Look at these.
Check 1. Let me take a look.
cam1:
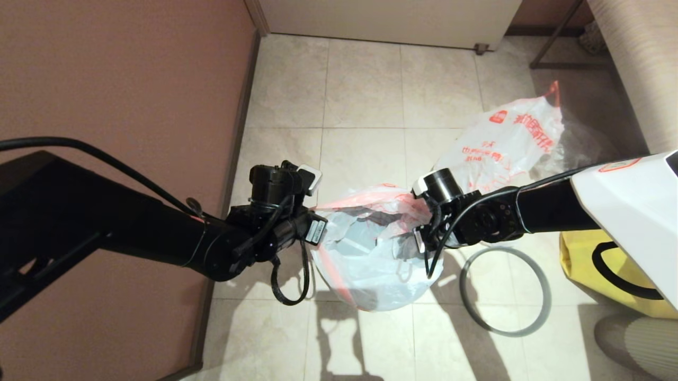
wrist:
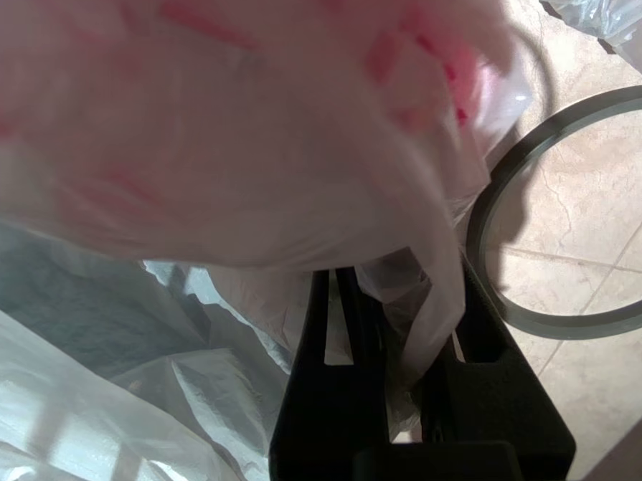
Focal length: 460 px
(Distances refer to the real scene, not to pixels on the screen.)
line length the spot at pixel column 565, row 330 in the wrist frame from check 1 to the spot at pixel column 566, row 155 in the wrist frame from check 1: 212 millimetres
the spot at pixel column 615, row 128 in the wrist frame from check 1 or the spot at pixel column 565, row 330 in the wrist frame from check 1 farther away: the spot at pixel column 565, row 330 in the wrist frame from check 1
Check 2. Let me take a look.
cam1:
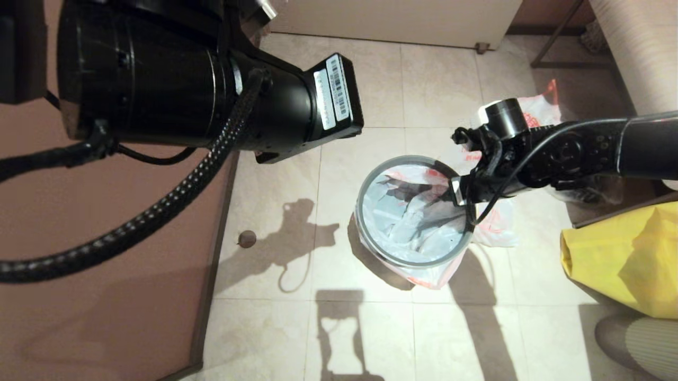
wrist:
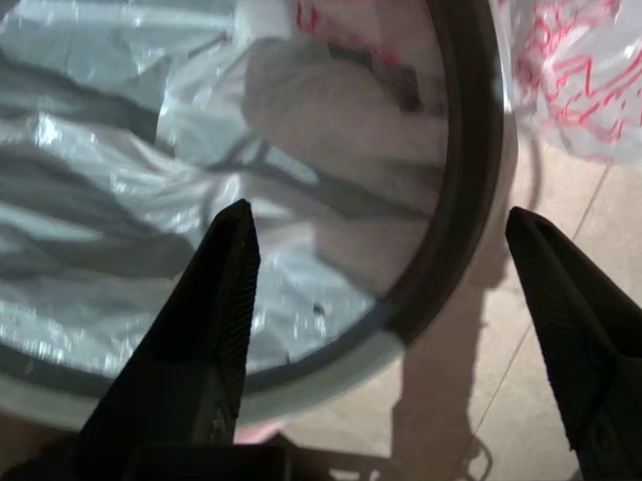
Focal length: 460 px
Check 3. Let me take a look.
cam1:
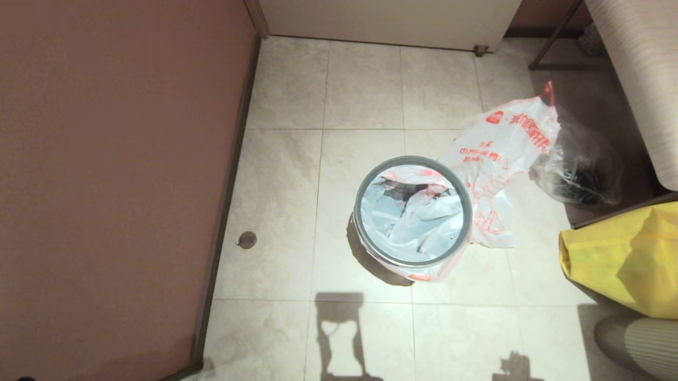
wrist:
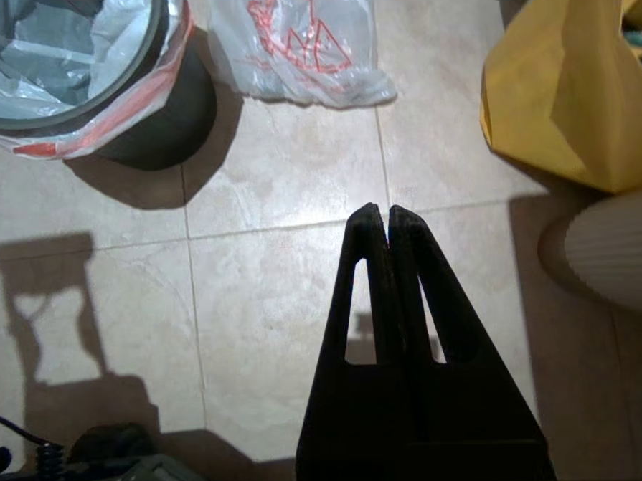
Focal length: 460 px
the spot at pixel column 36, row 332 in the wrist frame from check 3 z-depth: 711 millimetres
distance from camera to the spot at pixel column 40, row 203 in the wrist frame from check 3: 727 millimetres
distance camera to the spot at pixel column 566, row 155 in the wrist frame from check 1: 356 millimetres
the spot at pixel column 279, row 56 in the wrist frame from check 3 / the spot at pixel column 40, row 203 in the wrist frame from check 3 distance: 428 millimetres
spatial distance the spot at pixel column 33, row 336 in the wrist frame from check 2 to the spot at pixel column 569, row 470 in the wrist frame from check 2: 729 millimetres
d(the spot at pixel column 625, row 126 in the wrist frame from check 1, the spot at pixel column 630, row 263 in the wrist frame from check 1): 148 millimetres
